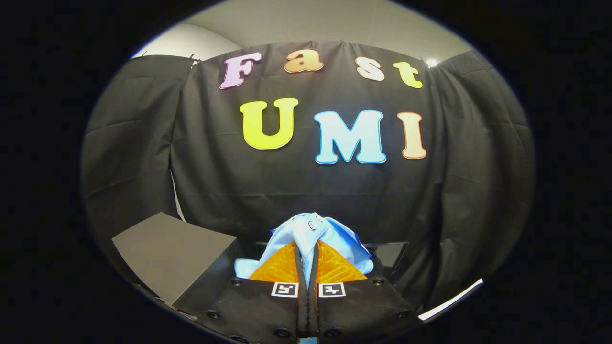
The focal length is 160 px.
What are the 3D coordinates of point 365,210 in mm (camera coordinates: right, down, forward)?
(297, 197, 781)

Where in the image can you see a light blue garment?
[313,231]

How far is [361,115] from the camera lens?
69.3cm

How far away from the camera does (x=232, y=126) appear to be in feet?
2.468

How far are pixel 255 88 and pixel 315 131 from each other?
47.9 centimetres

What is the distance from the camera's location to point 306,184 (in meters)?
0.798

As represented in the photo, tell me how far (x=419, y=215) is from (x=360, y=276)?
3.144ft

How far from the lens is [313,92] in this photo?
0.711 metres

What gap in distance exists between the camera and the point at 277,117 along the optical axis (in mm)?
757

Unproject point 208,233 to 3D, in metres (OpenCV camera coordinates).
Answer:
(-0.266, 0.164, 0.324)

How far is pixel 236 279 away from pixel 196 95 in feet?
3.633

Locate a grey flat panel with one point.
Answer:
(169, 253)

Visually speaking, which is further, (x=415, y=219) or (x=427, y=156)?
(x=415, y=219)

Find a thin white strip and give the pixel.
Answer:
(453, 300)

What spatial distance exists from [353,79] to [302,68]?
0.302 meters

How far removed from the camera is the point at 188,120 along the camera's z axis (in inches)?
25.94

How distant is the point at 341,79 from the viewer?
2.209 ft

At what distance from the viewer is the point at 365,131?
70.4cm

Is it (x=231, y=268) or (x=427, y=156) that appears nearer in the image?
(x=231, y=268)

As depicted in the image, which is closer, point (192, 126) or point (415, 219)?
point (192, 126)
